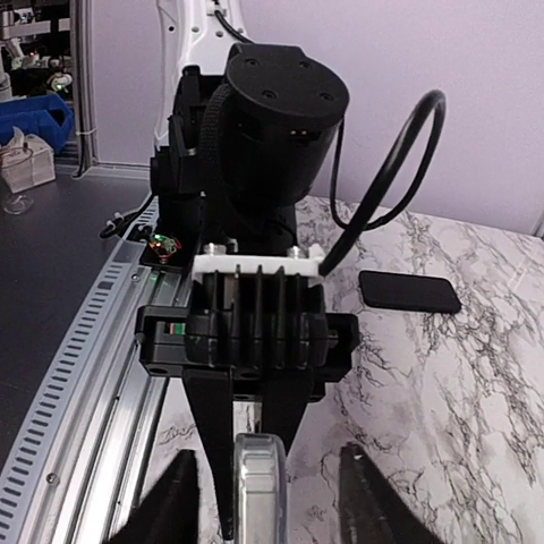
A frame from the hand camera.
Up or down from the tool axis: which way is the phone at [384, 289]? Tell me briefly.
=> The gripper should go down.
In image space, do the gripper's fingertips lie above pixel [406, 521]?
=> Yes.
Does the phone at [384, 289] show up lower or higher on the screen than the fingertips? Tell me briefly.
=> The phone at [384, 289] is higher in the photo.
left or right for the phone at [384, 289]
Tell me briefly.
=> My answer: right.
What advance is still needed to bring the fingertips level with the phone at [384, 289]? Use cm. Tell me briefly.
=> About 38.7 cm.
